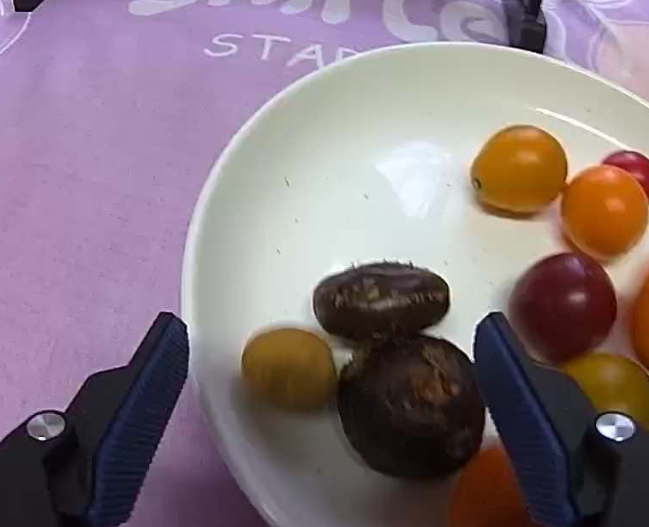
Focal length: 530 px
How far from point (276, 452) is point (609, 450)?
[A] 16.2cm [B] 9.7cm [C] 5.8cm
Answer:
[B]
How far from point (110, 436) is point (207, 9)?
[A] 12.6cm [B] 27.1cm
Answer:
[B]
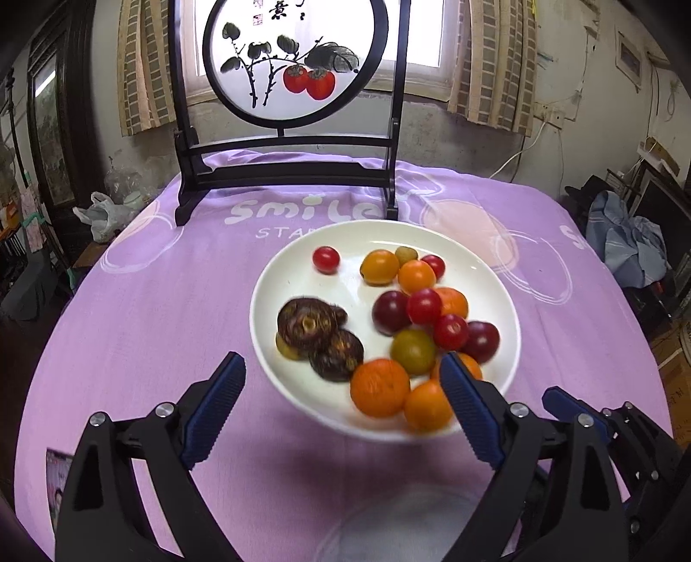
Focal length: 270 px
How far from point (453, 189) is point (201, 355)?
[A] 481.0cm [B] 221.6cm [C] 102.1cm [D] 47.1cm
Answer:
[D]
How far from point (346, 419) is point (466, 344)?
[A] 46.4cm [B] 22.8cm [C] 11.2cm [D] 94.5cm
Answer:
[C]
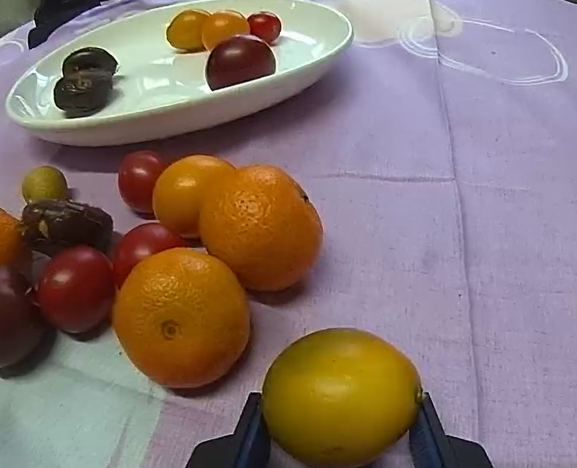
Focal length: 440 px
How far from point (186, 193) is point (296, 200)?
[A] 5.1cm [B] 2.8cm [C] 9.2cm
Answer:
[A]
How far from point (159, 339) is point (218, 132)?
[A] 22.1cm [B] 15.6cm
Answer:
[B]
